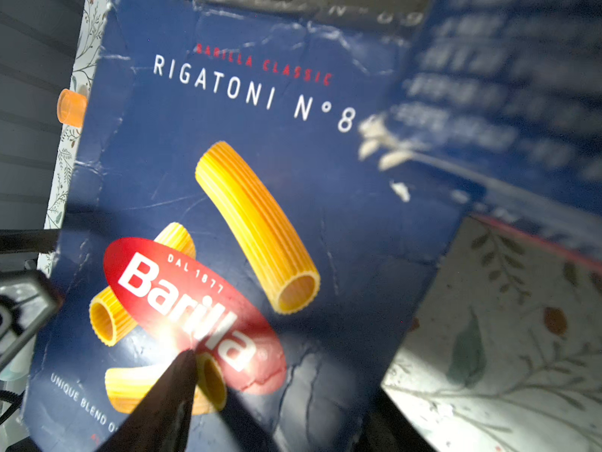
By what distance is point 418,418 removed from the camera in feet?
0.405

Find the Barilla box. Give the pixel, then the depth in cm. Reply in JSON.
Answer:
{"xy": [231, 188], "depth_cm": 7.8}

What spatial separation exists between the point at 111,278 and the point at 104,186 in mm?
36

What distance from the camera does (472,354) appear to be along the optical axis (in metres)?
0.116

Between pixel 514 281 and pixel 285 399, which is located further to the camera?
pixel 514 281

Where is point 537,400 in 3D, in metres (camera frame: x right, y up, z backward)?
(0.086, -0.060, -0.108)

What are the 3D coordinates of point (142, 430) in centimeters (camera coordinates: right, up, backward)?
(-3.8, -4.6, -5.7)

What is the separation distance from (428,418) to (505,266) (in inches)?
2.74

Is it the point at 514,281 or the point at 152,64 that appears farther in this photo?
the point at 514,281

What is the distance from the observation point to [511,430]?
0.111 meters

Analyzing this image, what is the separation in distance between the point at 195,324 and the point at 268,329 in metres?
0.027

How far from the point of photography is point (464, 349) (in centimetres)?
11.7

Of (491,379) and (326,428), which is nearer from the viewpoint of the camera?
(326,428)

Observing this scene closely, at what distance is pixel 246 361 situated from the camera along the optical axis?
0.080m

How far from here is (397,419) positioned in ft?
0.220

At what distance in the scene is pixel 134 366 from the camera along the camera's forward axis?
9.5cm

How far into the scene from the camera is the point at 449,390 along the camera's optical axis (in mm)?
119

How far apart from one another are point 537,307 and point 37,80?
1.862 ft
